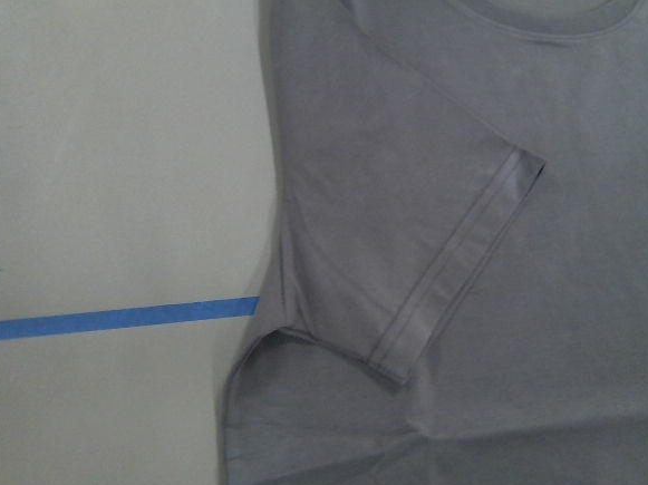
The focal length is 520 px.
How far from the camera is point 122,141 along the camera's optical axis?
30.5cm

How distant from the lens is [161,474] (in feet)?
0.85

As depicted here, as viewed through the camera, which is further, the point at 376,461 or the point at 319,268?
the point at 319,268

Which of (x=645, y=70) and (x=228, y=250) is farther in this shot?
(x=645, y=70)

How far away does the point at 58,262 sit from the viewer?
282 millimetres

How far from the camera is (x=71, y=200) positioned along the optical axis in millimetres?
292

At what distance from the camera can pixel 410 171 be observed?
323 millimetres

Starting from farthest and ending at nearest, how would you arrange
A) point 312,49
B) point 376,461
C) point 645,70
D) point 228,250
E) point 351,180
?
point 645,70, point 312,49, point 351,180, point 228,250, point 376,461

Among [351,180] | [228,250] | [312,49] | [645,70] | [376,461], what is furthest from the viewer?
[645,70]

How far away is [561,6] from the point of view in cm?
37.8

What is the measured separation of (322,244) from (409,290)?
0.06m

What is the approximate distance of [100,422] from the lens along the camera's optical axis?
0.26m

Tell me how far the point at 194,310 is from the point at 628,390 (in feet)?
0.84

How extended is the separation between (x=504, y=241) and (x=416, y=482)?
0.491 ft

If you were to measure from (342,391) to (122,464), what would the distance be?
11.7 centimetres

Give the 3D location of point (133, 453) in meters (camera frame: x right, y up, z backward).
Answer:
(-0.096, -0.106, -0.260)

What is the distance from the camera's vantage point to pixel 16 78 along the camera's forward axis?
12.11 inches

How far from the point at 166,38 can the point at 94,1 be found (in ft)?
0.17

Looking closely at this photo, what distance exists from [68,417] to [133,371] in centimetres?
3.7

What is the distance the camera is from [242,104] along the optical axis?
322mm

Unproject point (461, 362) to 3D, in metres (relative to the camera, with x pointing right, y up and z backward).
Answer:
(0.078, -0.069, -0.294)

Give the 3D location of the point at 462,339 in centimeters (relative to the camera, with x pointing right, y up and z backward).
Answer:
(8.0, -5.6, -29.7)

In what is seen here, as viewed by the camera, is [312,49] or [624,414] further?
[312,49]
